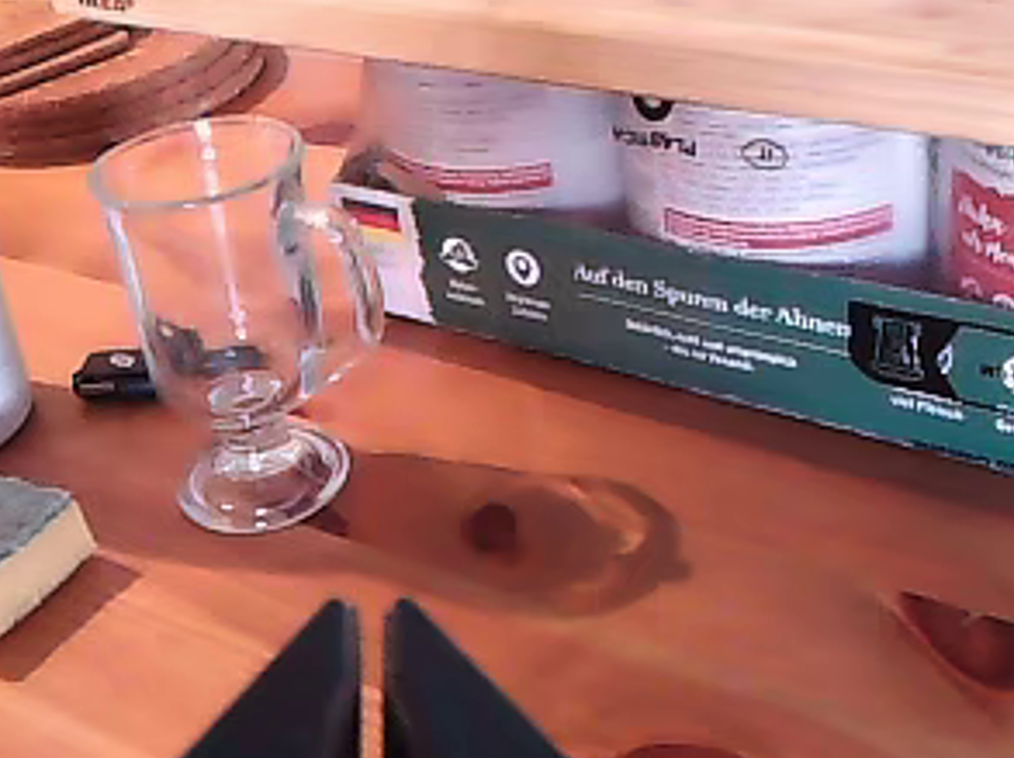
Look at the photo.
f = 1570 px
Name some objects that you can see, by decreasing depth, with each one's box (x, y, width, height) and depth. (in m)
clear glass mug: [90, 114, 294, 419], 0.447 m
food can: [613, 97, 318, 173], 0.446 m

